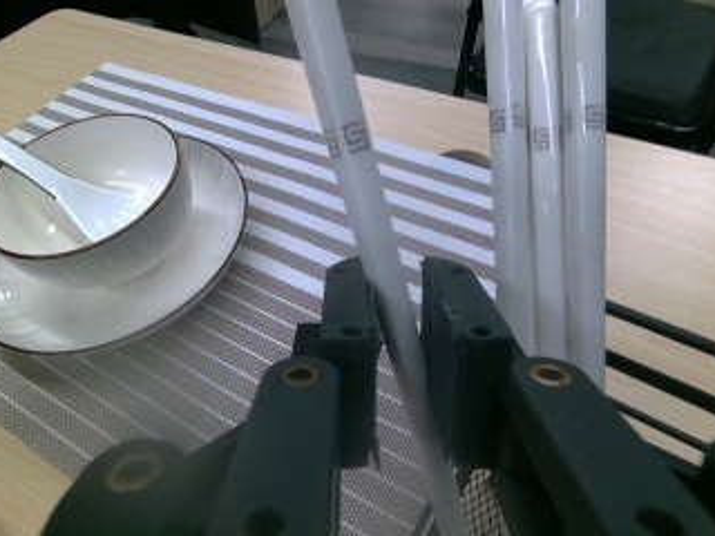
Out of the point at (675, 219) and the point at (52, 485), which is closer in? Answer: point at (52, 485)
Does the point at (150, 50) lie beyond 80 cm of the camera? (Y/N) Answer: N.
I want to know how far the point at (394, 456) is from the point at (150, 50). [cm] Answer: 47.7
